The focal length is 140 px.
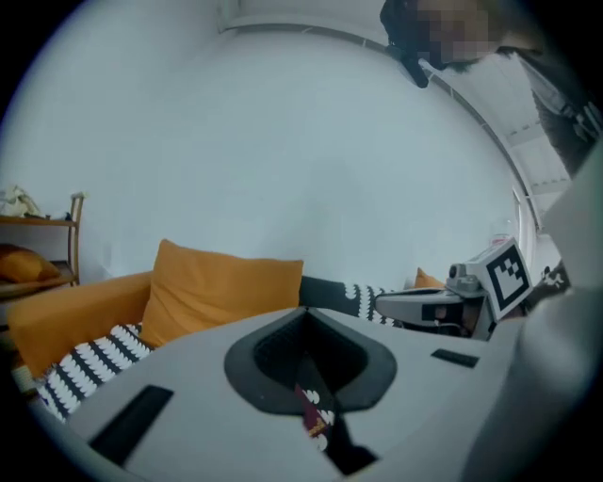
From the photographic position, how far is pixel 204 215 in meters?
0.575

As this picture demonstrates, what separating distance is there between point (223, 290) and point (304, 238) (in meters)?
0.366

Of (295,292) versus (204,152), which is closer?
(295,292)

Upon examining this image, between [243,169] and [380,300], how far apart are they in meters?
0.687

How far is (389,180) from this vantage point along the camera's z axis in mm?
618

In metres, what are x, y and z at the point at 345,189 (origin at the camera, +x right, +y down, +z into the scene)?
(0.192, -0.228, 0.610)

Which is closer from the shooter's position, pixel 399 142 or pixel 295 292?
pixel 295 292

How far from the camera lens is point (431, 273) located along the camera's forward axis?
0.627 metres

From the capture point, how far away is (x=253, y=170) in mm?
586

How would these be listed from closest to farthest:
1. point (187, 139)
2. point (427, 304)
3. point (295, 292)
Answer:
1. point (427, 304)
2. point (295, 292)
3. point (187, 139)

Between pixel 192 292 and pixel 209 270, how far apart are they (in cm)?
8.5

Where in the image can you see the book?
(312,415)

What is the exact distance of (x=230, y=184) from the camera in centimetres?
58.1

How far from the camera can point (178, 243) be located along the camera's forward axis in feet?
1.834

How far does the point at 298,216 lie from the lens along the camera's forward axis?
603 mm

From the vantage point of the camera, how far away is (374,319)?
502 mm

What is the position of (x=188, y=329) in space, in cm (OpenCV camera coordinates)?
(-32.6, 25.9, 30.1)

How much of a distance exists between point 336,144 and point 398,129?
443mm
